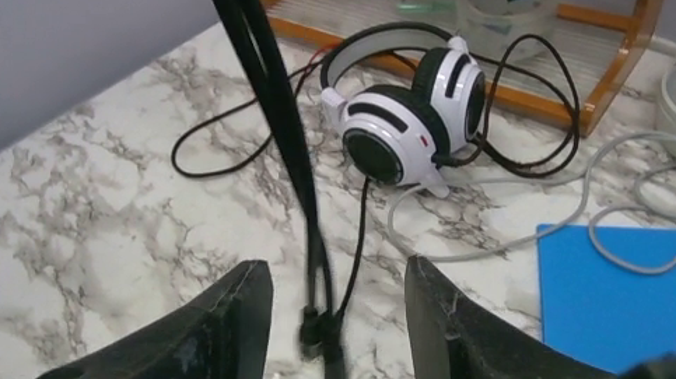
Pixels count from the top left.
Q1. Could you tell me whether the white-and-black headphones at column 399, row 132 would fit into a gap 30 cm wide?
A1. Yes.

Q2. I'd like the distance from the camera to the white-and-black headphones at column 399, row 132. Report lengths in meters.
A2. Estimated at 0.461 m.

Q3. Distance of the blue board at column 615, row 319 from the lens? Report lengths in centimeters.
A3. The camera is 39.9 cm from the blue board at column 615, row 319.

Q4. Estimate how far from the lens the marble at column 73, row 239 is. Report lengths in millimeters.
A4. It's about 552 mm away.

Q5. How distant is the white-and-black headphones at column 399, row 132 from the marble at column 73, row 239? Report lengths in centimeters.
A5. About 34.8 cm, straight-line.

